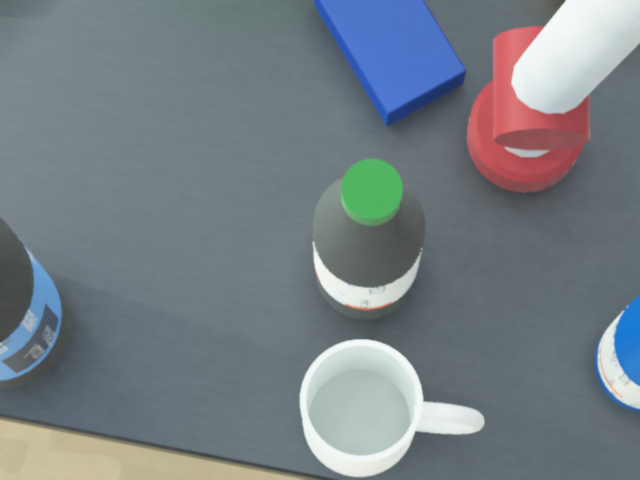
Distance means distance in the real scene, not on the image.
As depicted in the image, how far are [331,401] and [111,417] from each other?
0.130 meters

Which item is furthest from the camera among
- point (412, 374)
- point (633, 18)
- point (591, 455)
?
point (591, 455)

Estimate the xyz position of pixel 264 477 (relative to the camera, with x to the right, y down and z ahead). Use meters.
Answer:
(-0.050, 0.212, 1.873)

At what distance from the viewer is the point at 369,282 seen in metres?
1.114

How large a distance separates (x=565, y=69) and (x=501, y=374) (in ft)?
0.827

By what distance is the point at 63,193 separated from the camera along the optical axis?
4.136 ft

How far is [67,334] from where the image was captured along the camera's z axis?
1239mm

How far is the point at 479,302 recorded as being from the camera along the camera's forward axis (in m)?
1.246

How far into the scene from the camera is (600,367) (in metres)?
1.216

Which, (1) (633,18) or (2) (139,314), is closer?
(1) (633,18)

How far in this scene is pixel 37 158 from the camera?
4.149ft

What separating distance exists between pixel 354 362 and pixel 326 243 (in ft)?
0.406

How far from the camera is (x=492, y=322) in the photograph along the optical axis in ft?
4.081

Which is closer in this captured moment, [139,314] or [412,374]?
[412,374]

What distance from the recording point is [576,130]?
112.7 centimetres

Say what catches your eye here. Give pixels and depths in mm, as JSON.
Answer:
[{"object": "mug", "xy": [370, 408], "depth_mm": 1231}]

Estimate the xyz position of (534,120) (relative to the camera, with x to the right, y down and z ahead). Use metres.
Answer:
(0.115, -0.064, 1.123)

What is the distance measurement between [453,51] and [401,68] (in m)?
0.033
